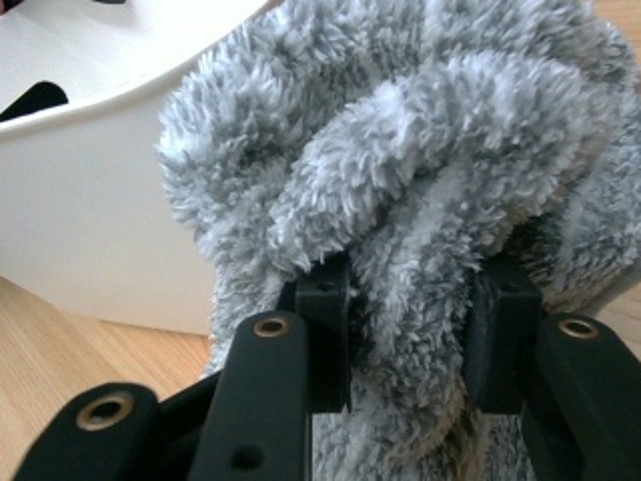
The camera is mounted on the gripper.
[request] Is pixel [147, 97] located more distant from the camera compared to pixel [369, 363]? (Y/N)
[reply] Y
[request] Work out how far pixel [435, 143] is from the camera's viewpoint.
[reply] I'd estimate 7.2 cm.
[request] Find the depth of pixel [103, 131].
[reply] 12.1 cm from the camera.
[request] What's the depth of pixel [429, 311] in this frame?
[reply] 7.9 cm.
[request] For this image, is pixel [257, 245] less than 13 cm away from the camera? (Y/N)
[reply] Y
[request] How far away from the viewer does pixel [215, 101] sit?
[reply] I'd estimate 8.2 cm.
